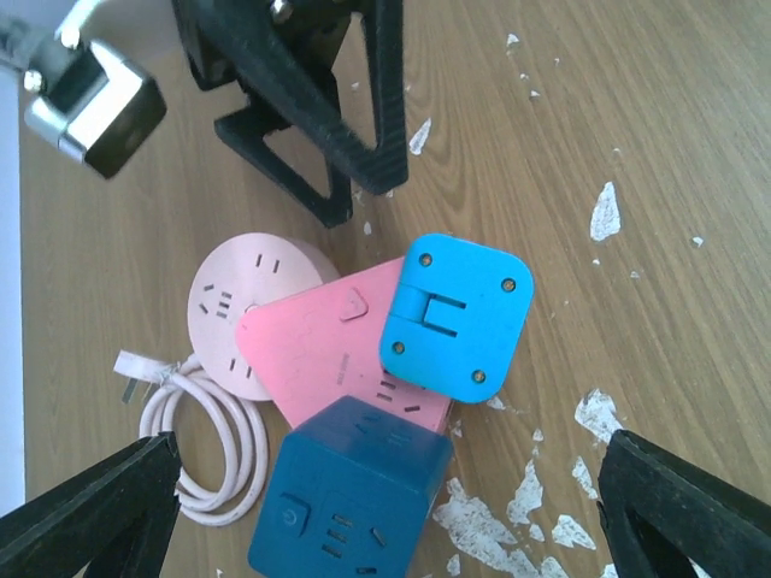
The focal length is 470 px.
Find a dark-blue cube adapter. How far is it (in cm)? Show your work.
Position in the image: (349, 500)
Opposite edges: (272, 474), (423, 527)
Apparent span = √((423 − 272)² + (527 − 474)²) = 160 px
True span ≈ 5.9 cm
Depth = focal length × true span / apparent span = 470 × 5.9 / 160 = 17.3 cm
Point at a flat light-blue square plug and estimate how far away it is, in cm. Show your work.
Position in the image: (455, 316)
Opposite edges: (432, 389), (480, 244)
Apparent span = √((480 − 432)² + (389 − 244)²) = 153 px
True span ≈ 6.4 cm
Depth = focal length × true span / apparent span = 470 × 6.4 / 153 = 19.7 cm
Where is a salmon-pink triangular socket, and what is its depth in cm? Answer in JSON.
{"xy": [311, 349], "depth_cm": 23.6}
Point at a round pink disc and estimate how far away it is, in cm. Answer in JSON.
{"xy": [235, 301], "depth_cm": 28.8}
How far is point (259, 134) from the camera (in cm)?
23.2
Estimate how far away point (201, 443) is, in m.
0.34
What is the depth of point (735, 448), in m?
0.19
